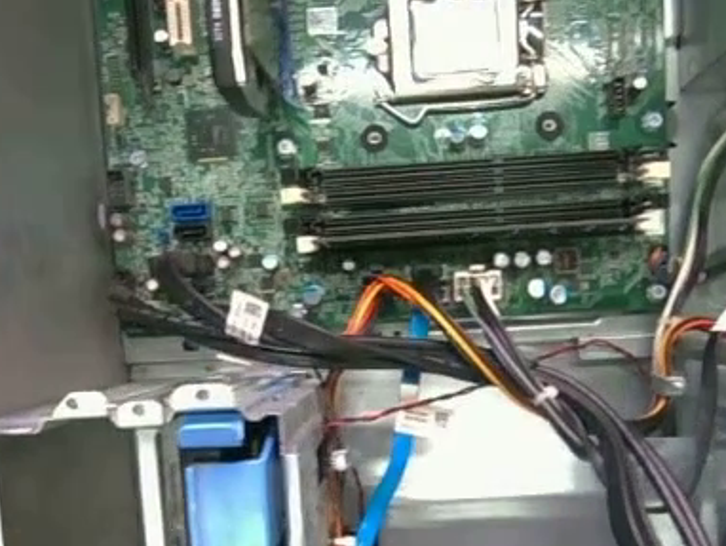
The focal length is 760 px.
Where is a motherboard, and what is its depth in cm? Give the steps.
Pixel: (424, 101)
Endpoints: (105, 123), (668, 123)
Apparent span = 668 − 105 = 563 px
True span ≈ 24.6 cm
Depth = focal length × true span ÷ apparent span = 760 × 24.6 ÷ 563 = 33.2 cm
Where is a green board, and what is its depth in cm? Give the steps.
Pixel: (179, 143)
Endpoints: (105, 123), (664, 123)
Apparent span = 664 − 105 = 559 px
True span ≈ 24.5 cm
Depth = focal length × true span ÷ apparent span = 760 × 24.5 ÷ 559 = 33.3 cm
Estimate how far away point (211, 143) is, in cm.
33.6
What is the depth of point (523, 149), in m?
0.33
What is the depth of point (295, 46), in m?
0.33
